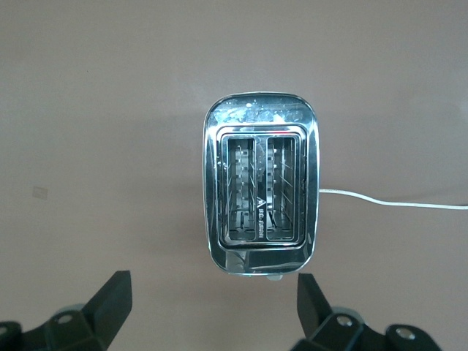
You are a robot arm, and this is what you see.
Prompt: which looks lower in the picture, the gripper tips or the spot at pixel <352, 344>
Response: the spot at pixel <352, 344>

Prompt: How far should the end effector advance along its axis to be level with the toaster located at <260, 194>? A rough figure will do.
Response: around 22 cm

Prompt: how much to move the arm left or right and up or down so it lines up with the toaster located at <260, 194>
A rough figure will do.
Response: right by 5 cm, then up by 1 cm

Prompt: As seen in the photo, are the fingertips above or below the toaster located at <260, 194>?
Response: below

